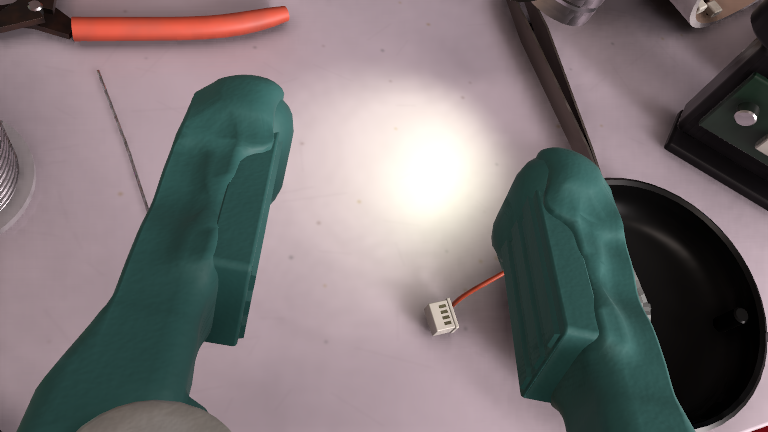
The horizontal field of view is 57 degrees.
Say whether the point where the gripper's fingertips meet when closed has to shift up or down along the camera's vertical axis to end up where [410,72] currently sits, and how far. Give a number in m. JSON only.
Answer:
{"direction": "up", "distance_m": 0.051}

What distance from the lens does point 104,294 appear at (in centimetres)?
22.2

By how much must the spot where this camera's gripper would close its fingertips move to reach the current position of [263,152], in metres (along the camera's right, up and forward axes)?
(-0.020, 0.001, -0.019)

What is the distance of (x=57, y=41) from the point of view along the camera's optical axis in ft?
0.844

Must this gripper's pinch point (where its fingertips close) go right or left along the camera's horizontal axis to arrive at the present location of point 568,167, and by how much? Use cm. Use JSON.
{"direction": "right", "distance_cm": 2.7}

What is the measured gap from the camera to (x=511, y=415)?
23.5 cm

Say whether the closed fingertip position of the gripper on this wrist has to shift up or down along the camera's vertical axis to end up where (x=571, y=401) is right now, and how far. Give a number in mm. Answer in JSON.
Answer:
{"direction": "down", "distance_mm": 33}

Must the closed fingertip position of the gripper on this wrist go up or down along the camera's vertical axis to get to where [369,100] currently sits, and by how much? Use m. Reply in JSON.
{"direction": "up", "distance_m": 0.038}

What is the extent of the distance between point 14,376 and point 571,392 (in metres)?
0.175

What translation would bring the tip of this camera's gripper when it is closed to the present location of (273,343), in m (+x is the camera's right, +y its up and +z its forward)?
(-0.038, -0.049, 0.105)

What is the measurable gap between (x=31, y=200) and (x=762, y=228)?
11.09 inches

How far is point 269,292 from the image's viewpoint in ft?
0.770

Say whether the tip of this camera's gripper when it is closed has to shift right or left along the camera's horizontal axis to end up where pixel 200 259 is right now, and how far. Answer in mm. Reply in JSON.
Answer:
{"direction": "left", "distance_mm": 25}

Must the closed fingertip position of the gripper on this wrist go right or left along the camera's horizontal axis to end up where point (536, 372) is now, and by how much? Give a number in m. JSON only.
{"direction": "right", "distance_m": 0.019}

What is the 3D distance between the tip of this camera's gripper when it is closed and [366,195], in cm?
13.6

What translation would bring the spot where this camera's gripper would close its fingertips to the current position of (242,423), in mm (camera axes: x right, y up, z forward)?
(-46, -71, 92)

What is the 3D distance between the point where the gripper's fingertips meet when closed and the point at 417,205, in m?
0.139

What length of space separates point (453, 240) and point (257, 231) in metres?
0.173

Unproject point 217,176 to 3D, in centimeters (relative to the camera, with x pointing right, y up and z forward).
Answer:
(-2.3, 0.5, 9.7)

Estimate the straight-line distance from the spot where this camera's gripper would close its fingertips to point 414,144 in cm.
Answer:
15.2
